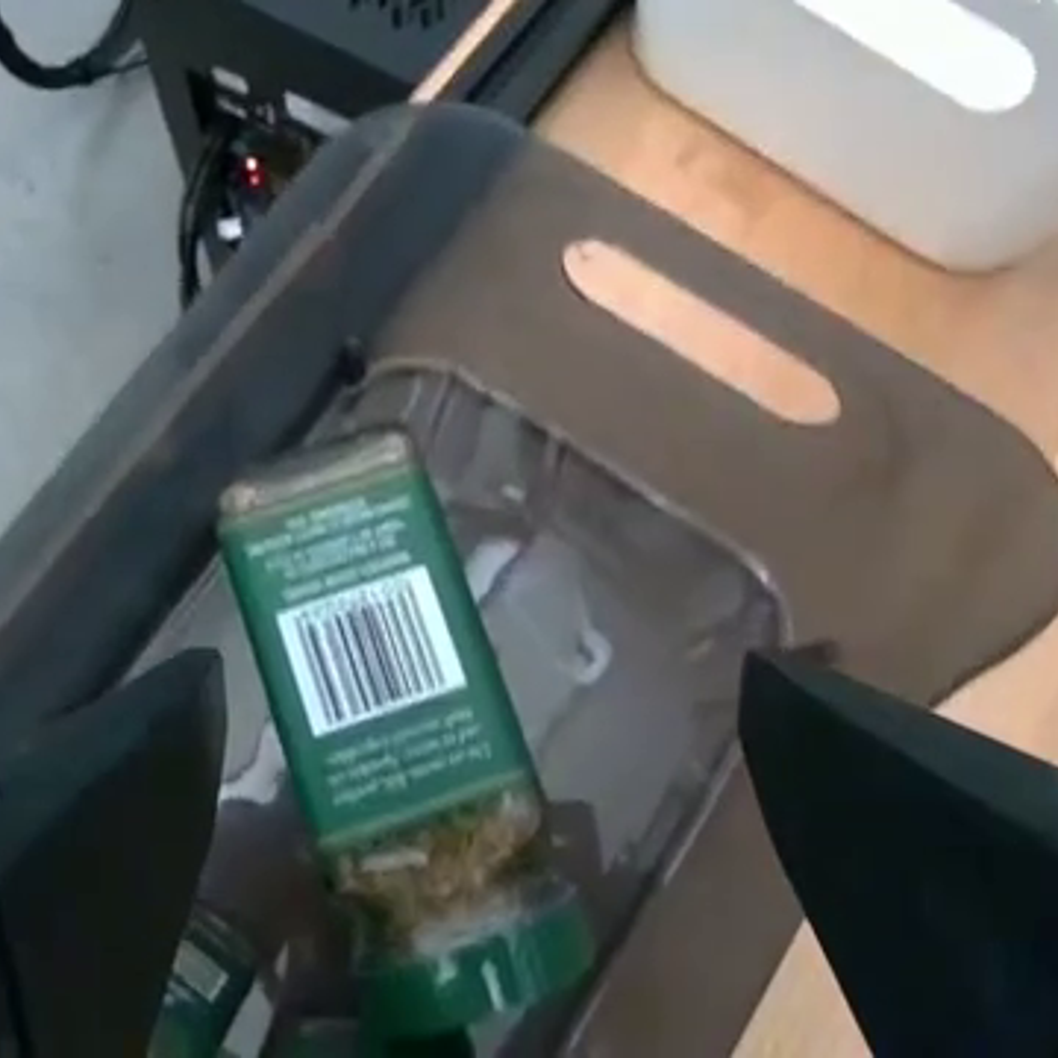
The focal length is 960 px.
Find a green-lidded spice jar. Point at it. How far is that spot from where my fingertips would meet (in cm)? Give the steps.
Where the fingertips would meet: pixel (478, 705), depth ~ 11.0 cm
Green-lidded spice jar: pixel (392, 703), depth ~ 16.6 cm
Ahead = object depth - fingertip depth = 16.6 - 11.0 = 5.6 cm
Right of the fingertips ~ -1.0 cm
Down from the fingertips ~ 1.0 cm
Distance = sqrt(ahead**2 + right**2 + down**2) = sqrt(5.6**2 + (-1.0)**2 + 1.0**2) = 5.8 cm
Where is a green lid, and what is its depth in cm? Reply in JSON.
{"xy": [521, 959], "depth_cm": 16.3}
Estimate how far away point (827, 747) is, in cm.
8.7
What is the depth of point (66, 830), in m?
0.068
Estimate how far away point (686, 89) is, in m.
0.244
